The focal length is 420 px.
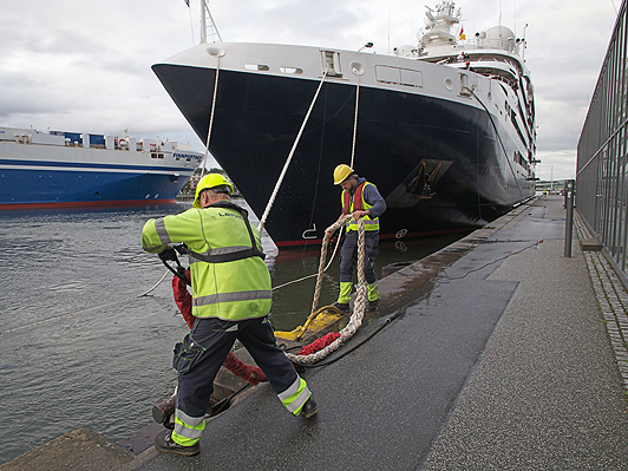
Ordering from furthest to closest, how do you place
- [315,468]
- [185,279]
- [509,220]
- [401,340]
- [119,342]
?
[509,220] > [119,342] > [401,340] > [185,279] > [315,468]

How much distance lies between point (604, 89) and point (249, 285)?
840 centimetres

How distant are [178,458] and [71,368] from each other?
132 inches

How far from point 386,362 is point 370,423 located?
2.86 feet

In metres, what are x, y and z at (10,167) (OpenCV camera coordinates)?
(-26.96, -6.08, 35.90)

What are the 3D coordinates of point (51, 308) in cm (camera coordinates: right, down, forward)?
(-470, 131, 727)

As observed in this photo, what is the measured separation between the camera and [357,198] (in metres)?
4.75

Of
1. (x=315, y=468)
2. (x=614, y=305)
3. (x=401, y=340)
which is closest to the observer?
(x=315, y=468)

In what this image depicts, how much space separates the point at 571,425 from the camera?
2.36 m

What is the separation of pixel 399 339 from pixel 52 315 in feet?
19.9

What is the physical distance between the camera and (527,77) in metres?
26.7

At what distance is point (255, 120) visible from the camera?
8.99 m

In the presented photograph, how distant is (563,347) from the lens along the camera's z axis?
344 centimetres

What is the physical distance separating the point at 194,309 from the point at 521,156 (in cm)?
2602

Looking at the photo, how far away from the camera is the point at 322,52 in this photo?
902 centimetres

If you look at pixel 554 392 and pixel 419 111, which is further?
pixel 419 111

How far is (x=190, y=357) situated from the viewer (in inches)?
86.7

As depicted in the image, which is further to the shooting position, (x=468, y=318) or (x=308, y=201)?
(x=308, y=201)

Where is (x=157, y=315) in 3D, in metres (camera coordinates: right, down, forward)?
(-2.58, 1.32, 6.76)

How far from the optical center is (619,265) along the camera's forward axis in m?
5.65

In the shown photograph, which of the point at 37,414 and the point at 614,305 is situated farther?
the point at 614,305

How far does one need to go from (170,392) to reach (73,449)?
1972 mm

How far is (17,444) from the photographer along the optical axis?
10.9 ft
